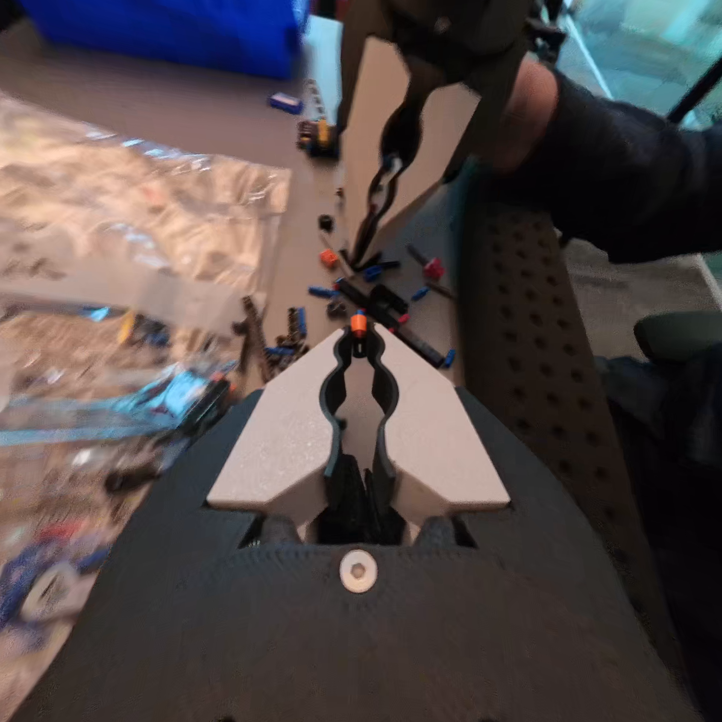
far object the spot at pixel [311, 192] vs the spot at pixel [350, 54]: the spot at pixel [311, 192]
sensor-to-spot at pixel [329, 150] distance: 30.4cm
the spot at pixel [581, 405] depth (from camera): 20.1cm
farther from viewpoint the spot at pixel [242, 392] vs the spot at pixel [99, 478]: the spot at pixel [242, 392]
sensor-to-spot at pixel [73, 537] distance: 11.3cm
